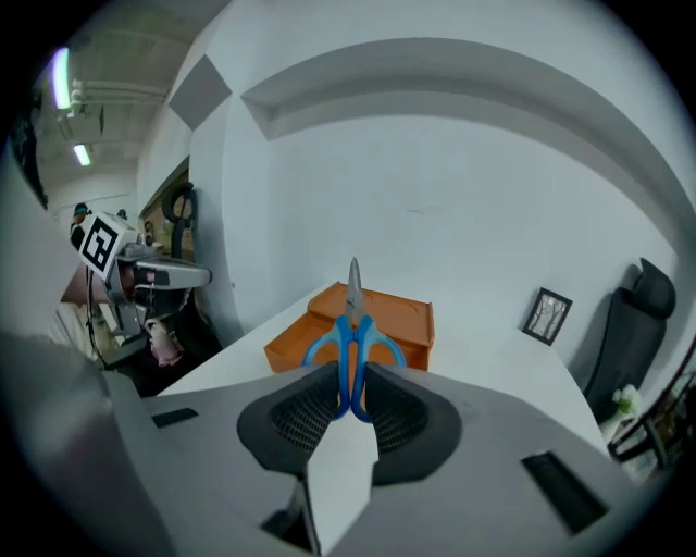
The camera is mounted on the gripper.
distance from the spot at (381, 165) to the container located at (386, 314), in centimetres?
They're about 45.2 cm apart.
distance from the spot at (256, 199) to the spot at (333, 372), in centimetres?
They're about 77.9 cm apart.
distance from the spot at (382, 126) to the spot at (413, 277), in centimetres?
They're about 51.4 cm apart.
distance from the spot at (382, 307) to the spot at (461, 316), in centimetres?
They're about 33.1 cm apart.
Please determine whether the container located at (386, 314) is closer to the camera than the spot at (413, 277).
yes
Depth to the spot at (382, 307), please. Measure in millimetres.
393 mm or so.
